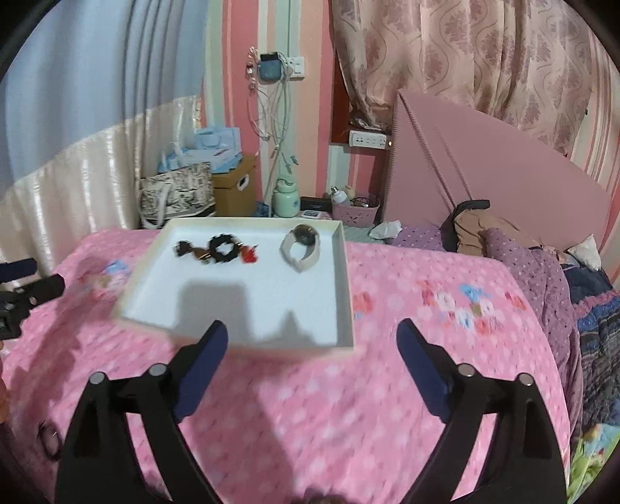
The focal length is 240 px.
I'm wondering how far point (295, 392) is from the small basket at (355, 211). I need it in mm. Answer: Looks like 802 millimetres.
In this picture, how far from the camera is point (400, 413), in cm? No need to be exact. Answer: Roughly 20 centimetres.
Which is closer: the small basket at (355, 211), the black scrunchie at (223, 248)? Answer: The black scrunchie is nearer.
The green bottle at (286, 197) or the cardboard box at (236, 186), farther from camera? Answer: The green bottle, I'd say.
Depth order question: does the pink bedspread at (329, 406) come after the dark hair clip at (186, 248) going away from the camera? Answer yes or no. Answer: No.
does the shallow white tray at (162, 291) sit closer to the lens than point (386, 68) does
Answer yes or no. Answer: Yes.
